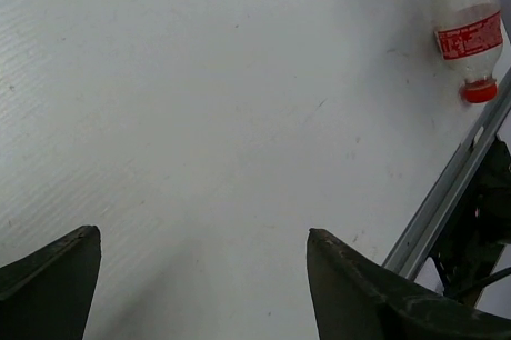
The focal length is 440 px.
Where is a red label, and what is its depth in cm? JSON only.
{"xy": [461, 42], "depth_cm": 43.1}
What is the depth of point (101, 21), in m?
0.257
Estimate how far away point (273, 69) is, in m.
0.331
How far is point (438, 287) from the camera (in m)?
0.439
